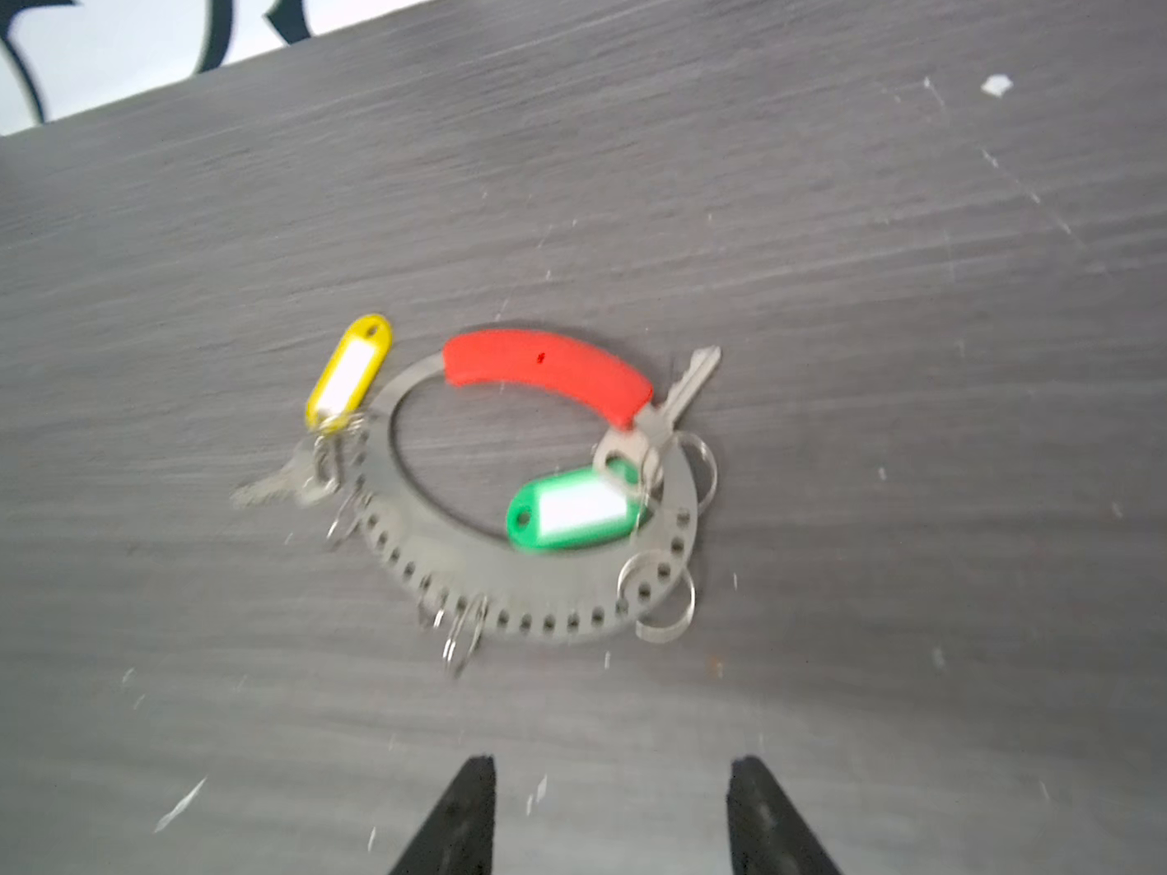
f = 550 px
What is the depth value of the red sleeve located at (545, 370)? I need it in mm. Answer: 190 millimetres
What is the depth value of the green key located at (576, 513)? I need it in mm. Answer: 177 millimetres
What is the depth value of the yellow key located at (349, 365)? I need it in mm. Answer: 219 millimetres
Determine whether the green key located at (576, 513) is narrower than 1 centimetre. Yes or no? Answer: no
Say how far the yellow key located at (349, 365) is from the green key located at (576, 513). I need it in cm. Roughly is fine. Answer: 11 centimetres
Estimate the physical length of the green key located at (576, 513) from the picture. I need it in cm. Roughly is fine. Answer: 4 centimetres
